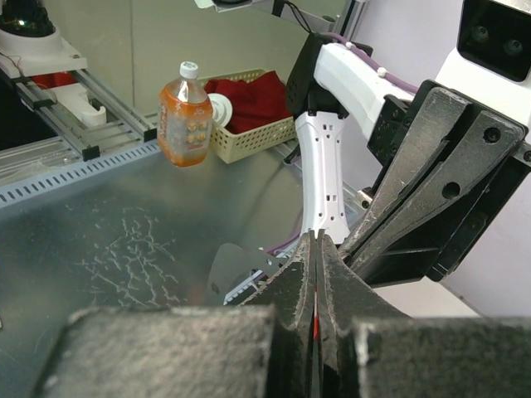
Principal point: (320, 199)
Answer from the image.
1. What would the coordinates of the orange bottle be in the camera's reference frame (x right, y down, z forward), in cm?
-23.6, -16.5, 62.9
